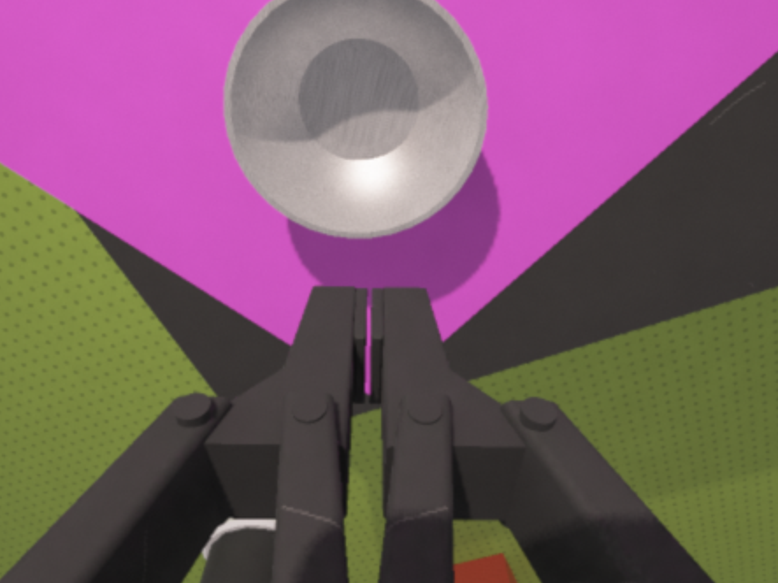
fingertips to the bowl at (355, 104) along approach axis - 17.8 cm
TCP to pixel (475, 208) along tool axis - 18.0 cm
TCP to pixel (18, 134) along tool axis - 18.1 cm
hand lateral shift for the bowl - Left by 0.9 cm
